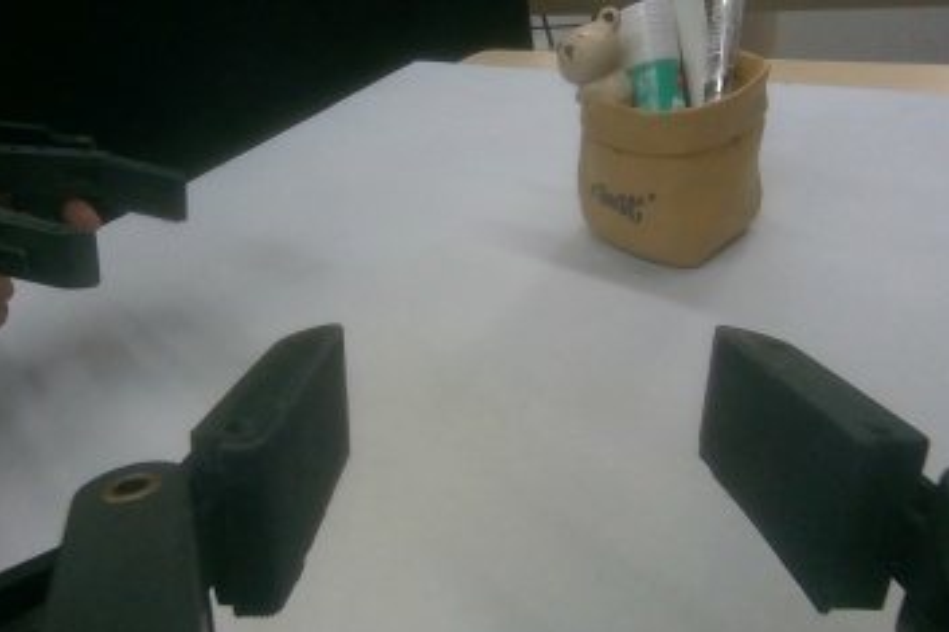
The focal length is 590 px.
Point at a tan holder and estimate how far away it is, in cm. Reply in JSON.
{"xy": [668, 189], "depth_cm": 24.5}
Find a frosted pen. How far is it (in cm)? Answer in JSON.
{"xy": [716, 49], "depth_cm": 25.0}
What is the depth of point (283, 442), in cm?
7.1
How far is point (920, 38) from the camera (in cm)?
182.9
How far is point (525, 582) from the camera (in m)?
0.177
